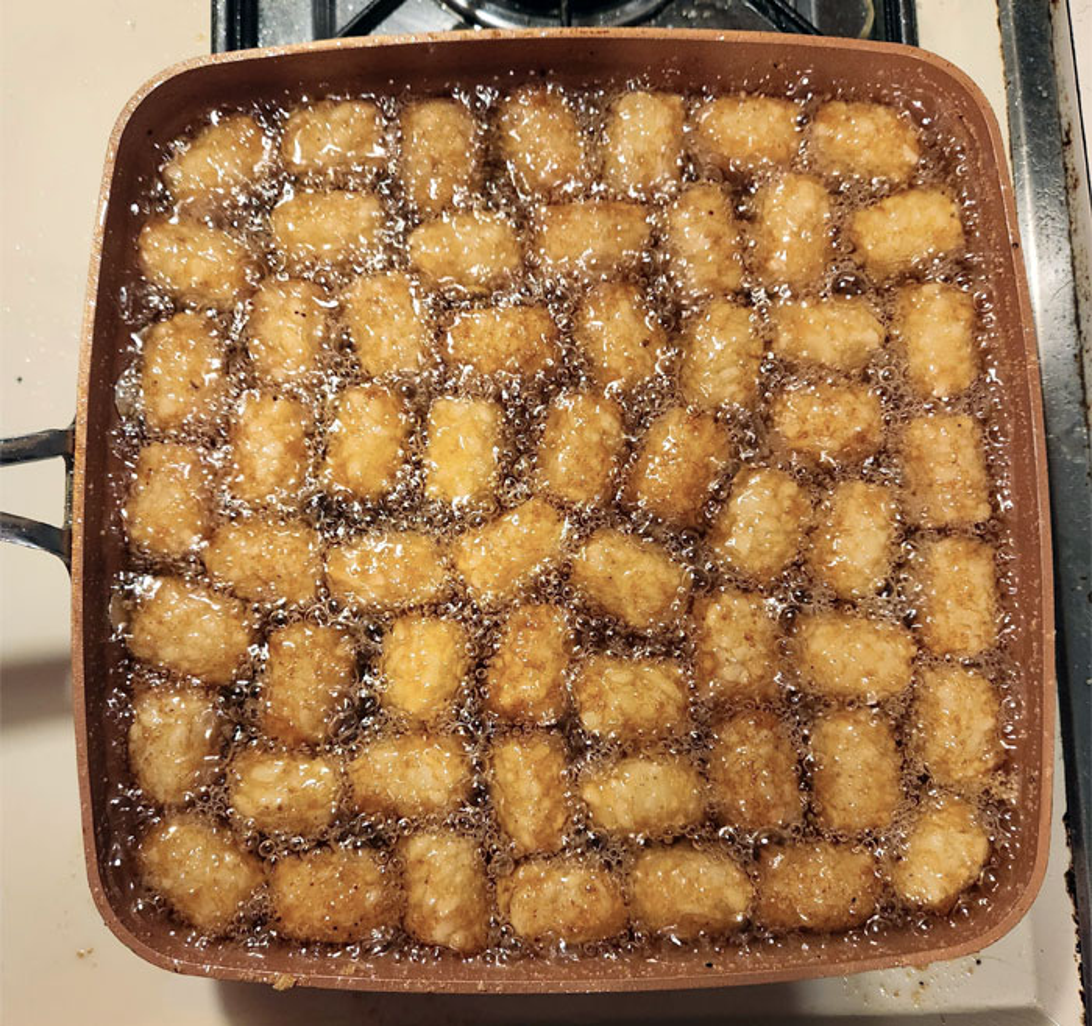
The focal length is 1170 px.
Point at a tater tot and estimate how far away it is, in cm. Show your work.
Location: (334, 895)
Edge pixels: (270, 897), (400, 892)
Size in the image = sqrt((400 - 270)**2 + (897 - 892)**2) = 130 px
Real size ~ 3.4 cm
Distance = focal length * real size / size in the image = 1170 * 3.4 / 130 = 30.6 cm
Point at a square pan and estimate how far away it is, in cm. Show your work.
Location: (563, 69)
Edge pixels: (173, 69), (1008, 926)
Size in the image = sqrt((1008 - 173)**2 + (926 - 69)**2) = 1197 px
Real size ~ 31.7 cm
Distance = focal length * real size / size in the image = 1170 * 31.7 / 1197 = 31.0 cm
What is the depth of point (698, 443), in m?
0.32
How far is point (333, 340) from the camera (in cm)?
33.0
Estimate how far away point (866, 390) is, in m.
0.33
